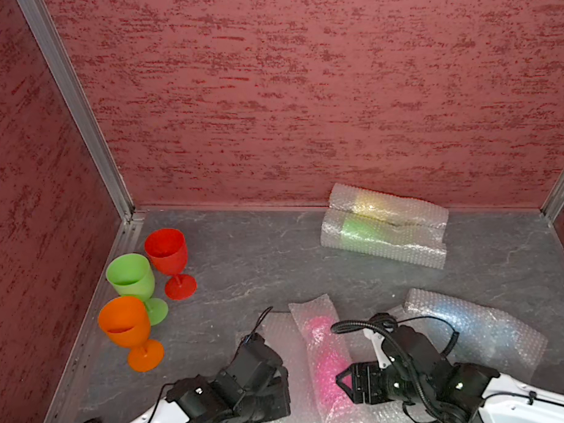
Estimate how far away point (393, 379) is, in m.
0.71
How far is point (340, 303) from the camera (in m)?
1.04
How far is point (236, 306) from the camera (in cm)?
103.4
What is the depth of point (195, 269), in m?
1.11
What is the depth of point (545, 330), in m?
1.01
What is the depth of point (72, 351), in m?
1.01
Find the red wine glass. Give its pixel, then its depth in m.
(167, 251), 0.920 m
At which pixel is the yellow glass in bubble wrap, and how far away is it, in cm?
(394, 209), 112.7 cm
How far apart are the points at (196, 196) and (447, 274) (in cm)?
70.9
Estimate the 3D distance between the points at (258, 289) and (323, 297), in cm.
19.3
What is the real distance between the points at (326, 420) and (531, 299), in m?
0.59
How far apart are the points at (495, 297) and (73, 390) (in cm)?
96.3
